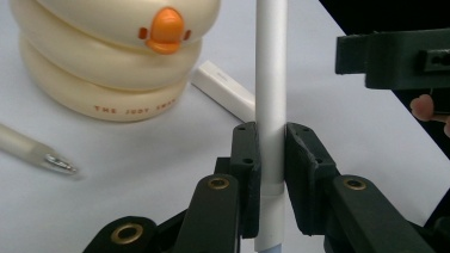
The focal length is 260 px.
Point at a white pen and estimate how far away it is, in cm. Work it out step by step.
Position in the image: (18, 144)
Edge pixels: (31, 162), (40, 143)
Span in the image = sqrt((40 - 31)**2 + (162 - 143)**2) = 21 px
Real span ~ 1.1 cm
Distance from the camera = focal length * real span / span in the image = 260 * 1.1 / 21 = 13.6 cm
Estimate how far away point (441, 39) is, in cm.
10.1
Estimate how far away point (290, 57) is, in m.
0.343
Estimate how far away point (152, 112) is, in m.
0.175
